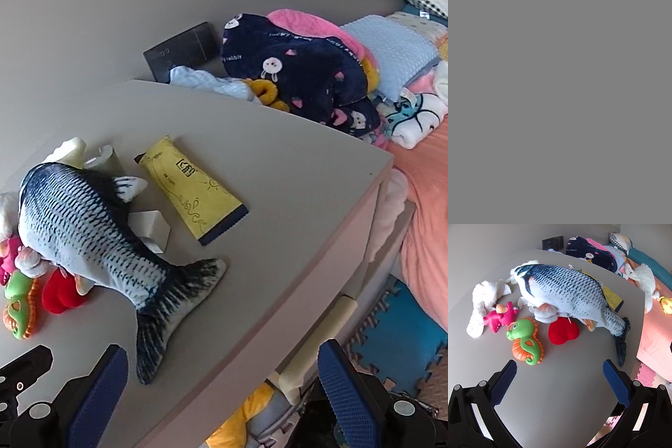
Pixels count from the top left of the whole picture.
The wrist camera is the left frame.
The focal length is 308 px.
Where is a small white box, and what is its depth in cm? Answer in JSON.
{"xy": [155, 229], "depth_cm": 24.2}
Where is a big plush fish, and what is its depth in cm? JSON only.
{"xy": [102, 236], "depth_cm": 21.3}
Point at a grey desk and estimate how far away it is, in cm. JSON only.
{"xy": [263, 252], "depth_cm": 23.4}
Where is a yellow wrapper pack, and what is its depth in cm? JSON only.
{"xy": [192, 192], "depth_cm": 26.6}
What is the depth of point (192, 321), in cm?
22.0
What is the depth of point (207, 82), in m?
0.53
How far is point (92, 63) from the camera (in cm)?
43.0
